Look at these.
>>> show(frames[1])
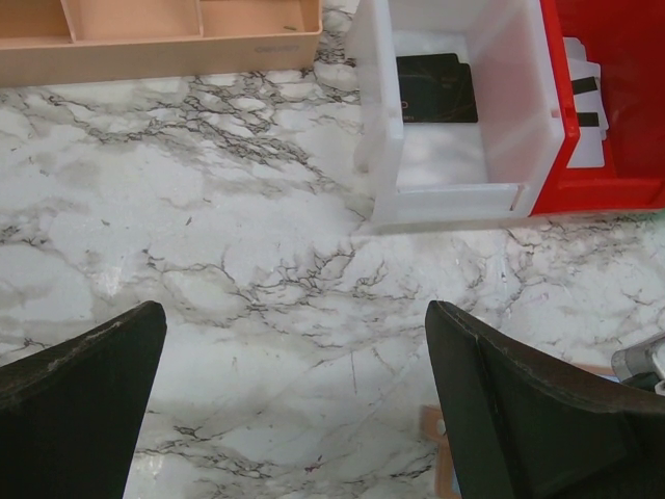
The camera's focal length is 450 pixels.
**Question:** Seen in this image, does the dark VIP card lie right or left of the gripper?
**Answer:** right

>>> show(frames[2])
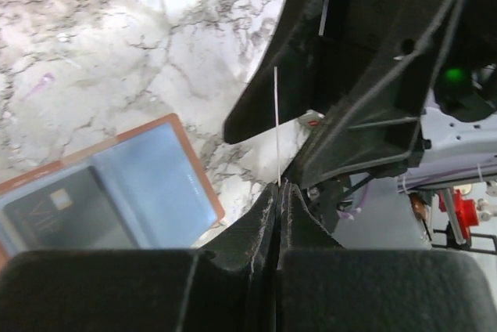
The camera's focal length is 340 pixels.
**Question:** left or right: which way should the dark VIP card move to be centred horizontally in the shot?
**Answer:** right

